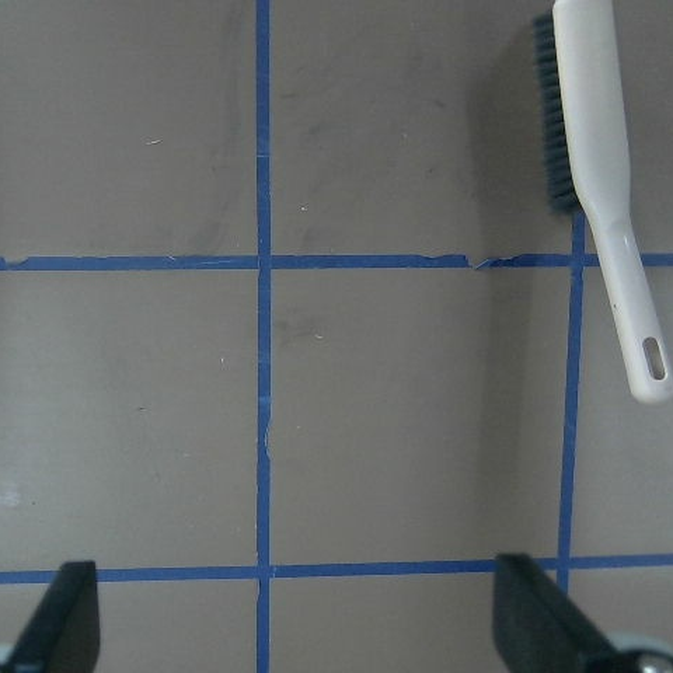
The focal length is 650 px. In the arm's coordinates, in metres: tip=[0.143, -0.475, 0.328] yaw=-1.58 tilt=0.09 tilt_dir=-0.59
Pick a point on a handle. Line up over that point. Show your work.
Handle: pixel (651, 377)
Where the gripper would land: (242, 402)
Gap right in the image ≈ 0.257 m
Gap up in the image ≈ 0.019 m
Image right, in the arm's axes = (cos(yaw), sin(yaw)) = (cos(-1.58), sin(-1.58)) = (-0.009, -1.000)
Image up, in the arm's axes = (-sin(yaw), cos(yaw)) = (1.000, -0.009)
Move = gap right × image right + gap up × image up = 0.257 × (-0.009, -1.000) + 0.019 × (1.000, -0.009) = (0.017, -0.257) m
Goal = tip + move = (0.143, -0.475) + (0.017, -0.257) = (0.160, -0.732) m
Length of the move = √(0.017² + (-0.257)²) = 0.258 m
Lined up before the move (within 0.02 m)? 0.258 ≥ 0.02, so no
